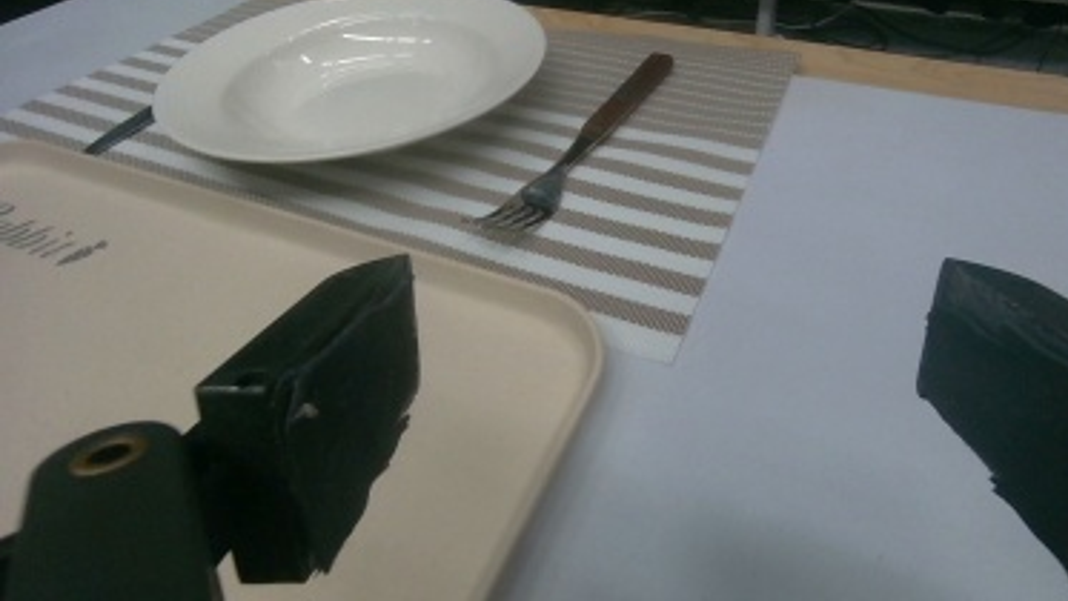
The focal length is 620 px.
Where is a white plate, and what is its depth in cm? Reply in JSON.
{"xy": [347, 75], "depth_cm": 39.6}
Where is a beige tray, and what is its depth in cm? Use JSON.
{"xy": [124, 321], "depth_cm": 25.2}
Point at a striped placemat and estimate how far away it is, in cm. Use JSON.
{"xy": [625, 247], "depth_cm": 27.9}
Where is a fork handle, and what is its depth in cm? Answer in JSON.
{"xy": [654, 67], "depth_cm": 38.6}
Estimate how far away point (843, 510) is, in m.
0.188
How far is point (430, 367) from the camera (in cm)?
23.1
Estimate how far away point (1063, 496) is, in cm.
7.0
